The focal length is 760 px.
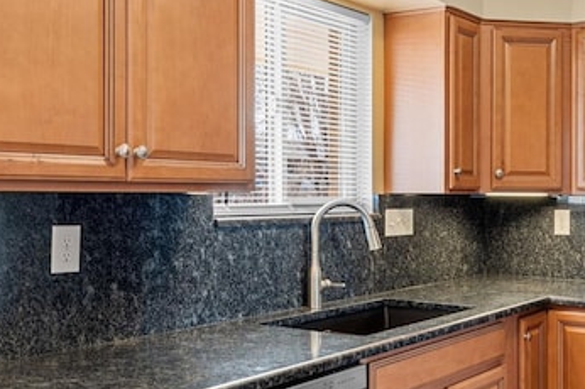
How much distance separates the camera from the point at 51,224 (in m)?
1.94

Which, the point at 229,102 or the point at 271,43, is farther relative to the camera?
the point at 271,43

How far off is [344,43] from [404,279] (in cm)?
98

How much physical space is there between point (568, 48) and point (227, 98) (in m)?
1.77

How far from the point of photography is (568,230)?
3.34m

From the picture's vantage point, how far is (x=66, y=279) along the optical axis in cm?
197

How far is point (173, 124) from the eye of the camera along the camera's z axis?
1.83 metres

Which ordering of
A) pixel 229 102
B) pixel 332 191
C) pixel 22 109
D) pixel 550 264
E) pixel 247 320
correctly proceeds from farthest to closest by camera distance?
pixel 550 264, pixel 332 191, pixel 247 320, pixel 229 102, pixel 22 109

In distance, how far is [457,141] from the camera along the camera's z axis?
290 cm

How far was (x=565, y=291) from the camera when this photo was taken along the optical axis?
115 inches

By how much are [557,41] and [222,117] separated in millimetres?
1764

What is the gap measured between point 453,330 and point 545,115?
3.94ft

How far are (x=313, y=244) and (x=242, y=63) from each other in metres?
0.77

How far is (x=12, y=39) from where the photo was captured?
1555 mm

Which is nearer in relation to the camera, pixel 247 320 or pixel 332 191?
pixel 247 320

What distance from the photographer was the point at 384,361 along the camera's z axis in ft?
6.68

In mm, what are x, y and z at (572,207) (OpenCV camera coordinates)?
(1269, 58, 3332)

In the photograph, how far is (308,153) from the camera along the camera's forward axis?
2762mm

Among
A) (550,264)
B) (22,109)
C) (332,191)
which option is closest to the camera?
(22,109)

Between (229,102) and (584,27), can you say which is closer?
(229,102)

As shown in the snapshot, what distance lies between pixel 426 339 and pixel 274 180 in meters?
0.79

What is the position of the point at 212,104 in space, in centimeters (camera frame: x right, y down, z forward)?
(-20, -22, 192)

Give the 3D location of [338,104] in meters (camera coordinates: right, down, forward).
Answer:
(0.18, -0.34, 2.89)
